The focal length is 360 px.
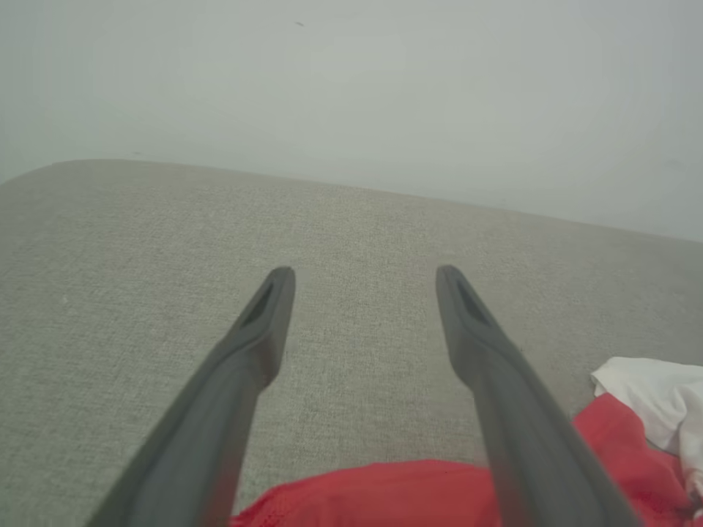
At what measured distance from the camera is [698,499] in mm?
151

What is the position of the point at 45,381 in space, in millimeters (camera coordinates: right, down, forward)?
(-161, 62, 194)

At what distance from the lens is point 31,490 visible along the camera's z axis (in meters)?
0.156

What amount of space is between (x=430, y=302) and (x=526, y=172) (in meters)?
0.437

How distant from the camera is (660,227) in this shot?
623 millimetres

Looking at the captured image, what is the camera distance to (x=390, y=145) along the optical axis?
57.5 cm

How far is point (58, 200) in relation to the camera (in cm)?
34.3

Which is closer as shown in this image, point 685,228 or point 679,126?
point 679,126

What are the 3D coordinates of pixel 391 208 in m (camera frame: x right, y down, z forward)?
(0.045, -0.062, 0.401)

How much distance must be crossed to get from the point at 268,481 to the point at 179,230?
0.222 metres

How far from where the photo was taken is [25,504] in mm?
152

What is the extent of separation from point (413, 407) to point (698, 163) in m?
0.709

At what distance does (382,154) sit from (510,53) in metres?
0.237

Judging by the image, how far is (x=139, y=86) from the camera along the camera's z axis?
55.1 cm

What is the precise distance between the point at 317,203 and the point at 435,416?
0.859ft

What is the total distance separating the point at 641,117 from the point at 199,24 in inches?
26.90

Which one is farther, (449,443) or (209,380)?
(449,443)

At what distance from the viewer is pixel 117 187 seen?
0.376 metres

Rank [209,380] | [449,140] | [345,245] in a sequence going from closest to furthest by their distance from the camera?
[209,380] → [345,245] → [449,140]

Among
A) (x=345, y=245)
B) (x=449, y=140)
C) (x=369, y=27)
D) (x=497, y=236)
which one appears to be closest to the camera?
(x=345, y=245)

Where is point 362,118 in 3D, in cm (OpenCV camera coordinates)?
(1.7, -22.8, 55.5)

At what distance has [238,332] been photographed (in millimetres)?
82

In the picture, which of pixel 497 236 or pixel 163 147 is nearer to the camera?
pixel 497 236
